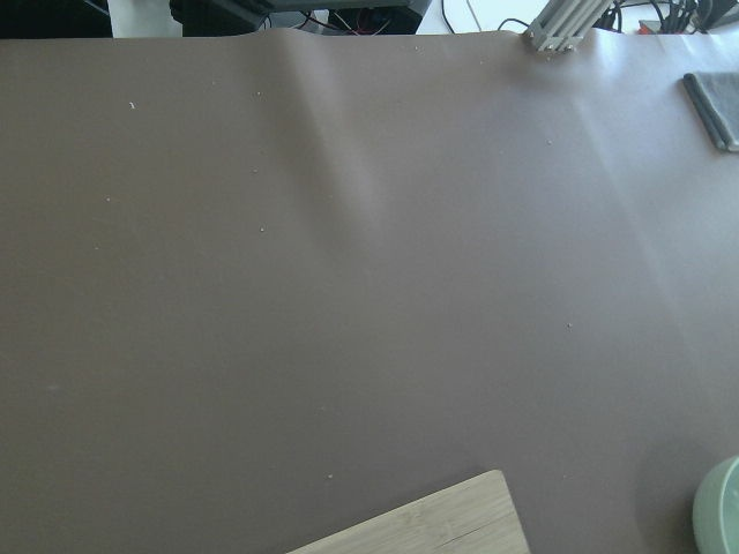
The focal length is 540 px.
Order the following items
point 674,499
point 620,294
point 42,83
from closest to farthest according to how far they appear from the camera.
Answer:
1. point 42,83
2. point 674,499
3. point 620,294

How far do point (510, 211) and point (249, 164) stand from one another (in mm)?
283

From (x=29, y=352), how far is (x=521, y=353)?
42.2 cm

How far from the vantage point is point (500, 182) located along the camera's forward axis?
604mm

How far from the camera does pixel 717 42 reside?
862mm

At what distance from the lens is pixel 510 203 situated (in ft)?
1.957

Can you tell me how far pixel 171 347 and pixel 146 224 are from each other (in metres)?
0.112

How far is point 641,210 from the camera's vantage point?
0.655 m

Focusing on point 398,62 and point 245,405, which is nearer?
point 245,405

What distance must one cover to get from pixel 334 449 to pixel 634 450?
0.301 metres

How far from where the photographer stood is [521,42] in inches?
27.93

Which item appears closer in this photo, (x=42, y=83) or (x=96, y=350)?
(x=96, y=350)

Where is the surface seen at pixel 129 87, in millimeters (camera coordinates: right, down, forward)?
(-227, -183, 508)

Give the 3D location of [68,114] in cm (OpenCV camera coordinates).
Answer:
(-26.9, -14.8, 47.9)

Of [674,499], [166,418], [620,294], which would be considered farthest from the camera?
[620,294]

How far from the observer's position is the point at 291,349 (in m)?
0.459

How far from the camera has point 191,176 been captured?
49.2 centimetres

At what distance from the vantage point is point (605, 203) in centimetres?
64.1

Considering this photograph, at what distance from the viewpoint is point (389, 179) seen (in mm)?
559

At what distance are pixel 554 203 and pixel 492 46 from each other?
230mm

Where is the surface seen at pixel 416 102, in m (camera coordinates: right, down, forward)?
(0.053, -0.203, 0.612)

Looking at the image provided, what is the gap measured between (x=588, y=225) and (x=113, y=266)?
49.8 centimetres

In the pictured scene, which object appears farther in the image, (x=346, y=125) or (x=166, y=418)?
(x=346, y=125)
